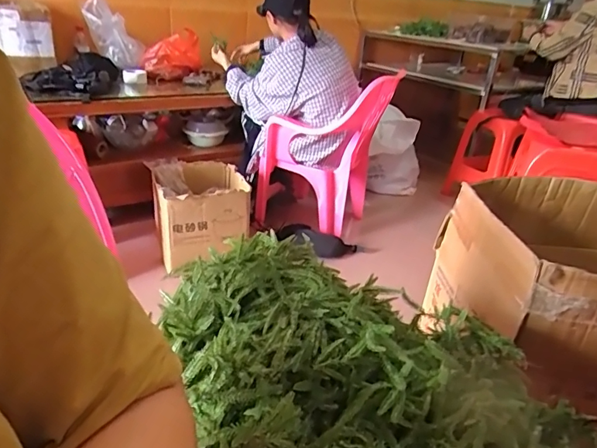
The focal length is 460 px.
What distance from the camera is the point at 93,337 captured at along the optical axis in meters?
0.217

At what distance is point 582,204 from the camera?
1.293m

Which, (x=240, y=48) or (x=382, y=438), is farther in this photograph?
(x=240, y=48)

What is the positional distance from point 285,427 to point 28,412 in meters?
0.320

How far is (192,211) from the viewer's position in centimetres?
150.4

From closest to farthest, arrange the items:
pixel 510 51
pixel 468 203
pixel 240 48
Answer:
pixel 468 203, pixel 240 48, pixel 510 51

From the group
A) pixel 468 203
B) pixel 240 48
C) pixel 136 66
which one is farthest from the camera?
pixel 240 48

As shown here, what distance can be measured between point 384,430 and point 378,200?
6.716ft

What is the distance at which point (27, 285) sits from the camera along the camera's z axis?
192 millimetres

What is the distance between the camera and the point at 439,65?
2.542 meters

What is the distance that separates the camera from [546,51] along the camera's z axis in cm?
225.2

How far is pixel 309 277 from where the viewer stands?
66.0 cm

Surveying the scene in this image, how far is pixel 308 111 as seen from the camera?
1689mm

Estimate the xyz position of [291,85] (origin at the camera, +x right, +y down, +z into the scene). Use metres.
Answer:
(-0.026, -0.493, 1.660)

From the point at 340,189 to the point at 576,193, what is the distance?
2.600ft

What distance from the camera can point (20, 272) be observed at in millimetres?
190

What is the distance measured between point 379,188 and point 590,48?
1.116 meters

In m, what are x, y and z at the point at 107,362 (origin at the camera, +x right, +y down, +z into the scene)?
(-0.092, 0.067, 0.224)

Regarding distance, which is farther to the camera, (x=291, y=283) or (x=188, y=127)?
(x=188, y=127)

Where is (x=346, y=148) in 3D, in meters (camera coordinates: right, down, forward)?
(0.179, -0.280, 1.715)

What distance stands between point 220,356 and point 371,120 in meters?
1.312

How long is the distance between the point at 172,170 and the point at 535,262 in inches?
48.22

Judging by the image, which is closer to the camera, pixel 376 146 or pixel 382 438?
pixel 382 438
